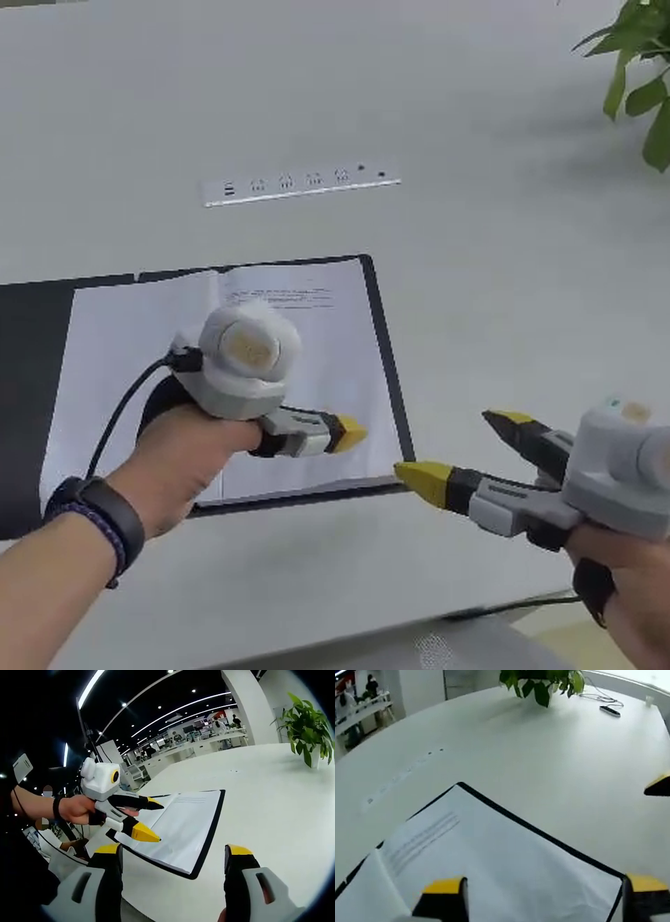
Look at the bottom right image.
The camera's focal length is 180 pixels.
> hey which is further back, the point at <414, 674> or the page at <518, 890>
the point at <414, 674>
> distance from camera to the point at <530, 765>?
36.8 cm
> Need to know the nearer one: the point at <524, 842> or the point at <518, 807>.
the point at <524, 842>
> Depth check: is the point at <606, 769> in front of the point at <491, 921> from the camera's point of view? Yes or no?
no
